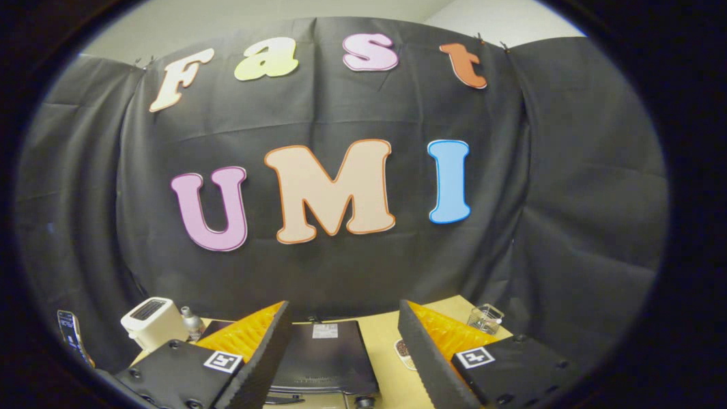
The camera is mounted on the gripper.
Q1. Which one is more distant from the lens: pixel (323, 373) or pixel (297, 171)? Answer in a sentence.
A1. Checking pixel (323, 373) against pixel (297, 171), the farther from the camera turns out to be pixel (297, 171).

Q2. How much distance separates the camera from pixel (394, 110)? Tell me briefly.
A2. By my estimate, pixel (394, 110) is 651 millimetres from the camera.

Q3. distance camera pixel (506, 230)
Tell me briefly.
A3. The camera is separated from pixel (506, 230) by 807 millimetres.

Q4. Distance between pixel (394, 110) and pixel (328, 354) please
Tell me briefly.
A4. From pixel (394, 110) to pixel (328, 354) it is 747 millimetres.

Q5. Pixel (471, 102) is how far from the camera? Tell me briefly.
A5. The depth at pixel (471, 102) is 700 millimetres.

